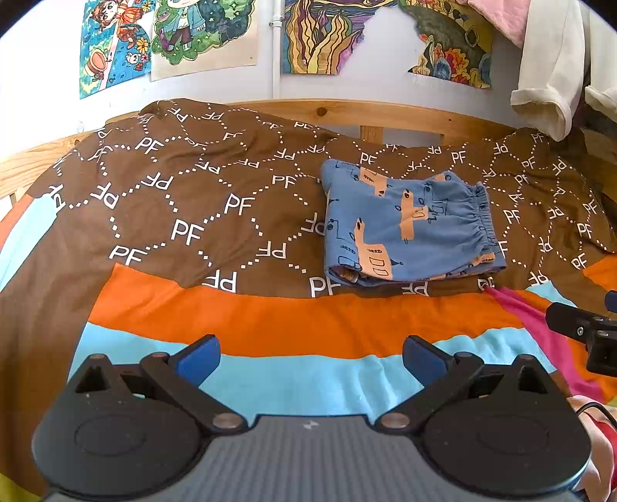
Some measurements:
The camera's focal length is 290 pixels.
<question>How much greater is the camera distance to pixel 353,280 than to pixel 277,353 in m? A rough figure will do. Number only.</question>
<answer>0.06</answer>
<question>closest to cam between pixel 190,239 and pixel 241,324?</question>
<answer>pixel 241,324</answer>
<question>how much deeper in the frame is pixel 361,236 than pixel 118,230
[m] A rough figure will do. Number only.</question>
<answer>0.07</answer>
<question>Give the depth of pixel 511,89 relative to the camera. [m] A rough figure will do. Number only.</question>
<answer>0.52</answer>
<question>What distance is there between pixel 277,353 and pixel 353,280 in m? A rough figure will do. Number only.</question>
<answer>0.11</answer>
